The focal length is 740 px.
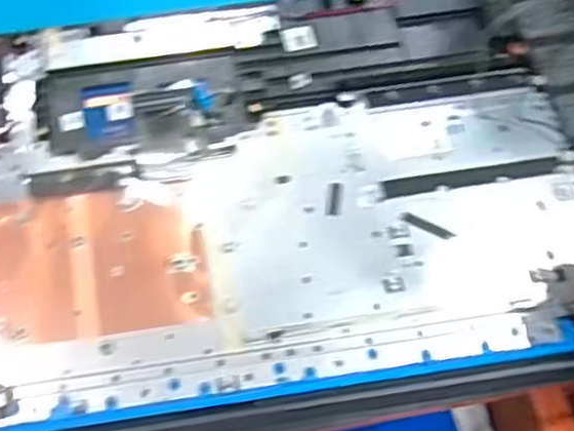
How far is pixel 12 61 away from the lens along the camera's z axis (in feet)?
1.37

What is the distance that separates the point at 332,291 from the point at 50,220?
5.90 inches

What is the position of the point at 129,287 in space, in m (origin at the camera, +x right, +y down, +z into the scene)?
(-0.079, 0.036, 0.362)

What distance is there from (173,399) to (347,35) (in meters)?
0.23

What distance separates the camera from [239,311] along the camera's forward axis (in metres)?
0.36

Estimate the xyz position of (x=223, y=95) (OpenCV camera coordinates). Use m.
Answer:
(-0.036, -0.067, 0.413)

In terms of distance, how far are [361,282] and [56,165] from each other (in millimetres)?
173

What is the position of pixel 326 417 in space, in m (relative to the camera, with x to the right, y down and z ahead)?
(0.018, 0.095, 0.350)

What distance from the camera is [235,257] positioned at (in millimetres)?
372

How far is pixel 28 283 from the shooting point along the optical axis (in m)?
0.36

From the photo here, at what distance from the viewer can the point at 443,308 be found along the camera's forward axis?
36.7cm

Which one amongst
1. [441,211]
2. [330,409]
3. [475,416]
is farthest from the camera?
[475,416]

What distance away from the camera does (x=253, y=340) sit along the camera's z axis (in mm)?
352

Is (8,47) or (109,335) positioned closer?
(109,335)

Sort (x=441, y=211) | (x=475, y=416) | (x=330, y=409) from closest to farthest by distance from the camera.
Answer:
(x=330, y=409)
(x=441, y=211)
(x=475, y=416)

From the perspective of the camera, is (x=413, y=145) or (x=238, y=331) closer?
(x=238, y=331)

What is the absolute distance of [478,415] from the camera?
1.434 feet

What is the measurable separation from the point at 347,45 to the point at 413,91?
48 mm

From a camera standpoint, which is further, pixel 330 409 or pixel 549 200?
pixel 549 200

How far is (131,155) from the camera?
0.40 m

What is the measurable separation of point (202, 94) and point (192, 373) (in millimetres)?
156

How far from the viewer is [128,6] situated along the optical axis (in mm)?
449

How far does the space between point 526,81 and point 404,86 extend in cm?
6.7
